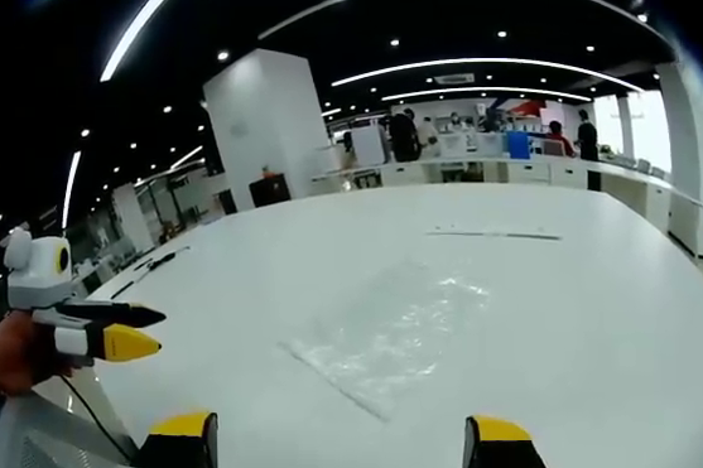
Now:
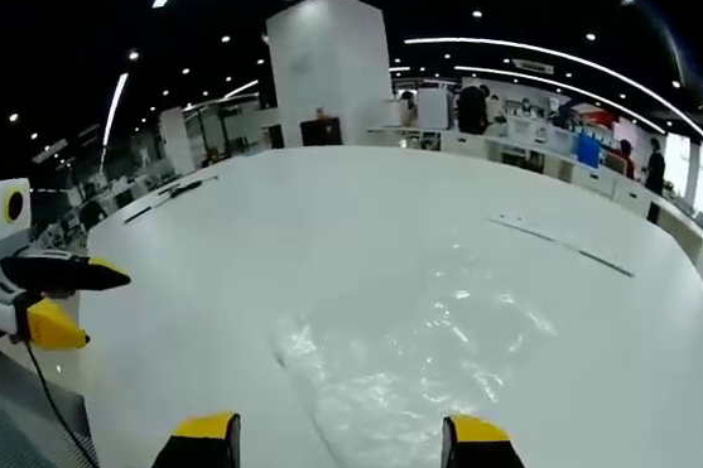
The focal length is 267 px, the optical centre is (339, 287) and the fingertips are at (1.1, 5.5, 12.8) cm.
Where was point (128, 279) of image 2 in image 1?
[163, 317]
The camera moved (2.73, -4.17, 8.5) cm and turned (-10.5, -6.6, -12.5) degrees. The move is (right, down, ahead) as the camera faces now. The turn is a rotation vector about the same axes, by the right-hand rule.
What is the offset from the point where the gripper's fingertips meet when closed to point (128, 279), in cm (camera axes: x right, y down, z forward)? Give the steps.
Same point in image 1: (163, 317)
Lens distortion: too large to triangulate
Depth by eye ≈ 19.6 cm
Right of the camera ≈ -20.2 cm
Down from the camera ≈ -0.8 cm
Offset = (right, down, depth) − fingertips = (-20.2, -0.8, 19.6) − (1.1, 5.5, 12.8) = (-21.3, -6.3, 6.8) cm
Is that point where the fingertips would close? no
